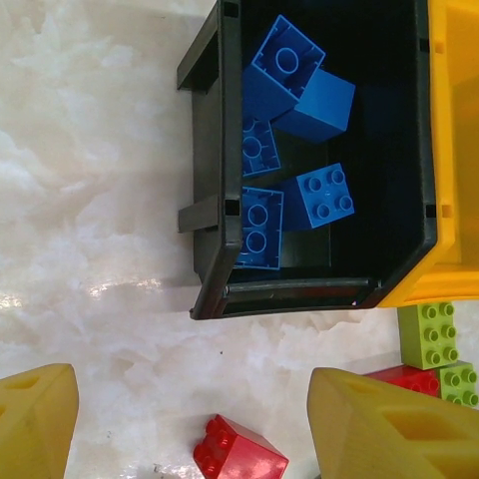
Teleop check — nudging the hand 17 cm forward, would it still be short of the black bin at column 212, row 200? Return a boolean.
False
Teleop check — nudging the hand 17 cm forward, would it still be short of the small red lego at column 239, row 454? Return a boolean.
False
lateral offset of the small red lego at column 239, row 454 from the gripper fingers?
Right 2.6 cm.
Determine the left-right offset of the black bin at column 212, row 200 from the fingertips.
Right 0.9 cm.
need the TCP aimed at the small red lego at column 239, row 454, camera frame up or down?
Down.
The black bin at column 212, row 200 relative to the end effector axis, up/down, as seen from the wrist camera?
Up 0.9 cm.
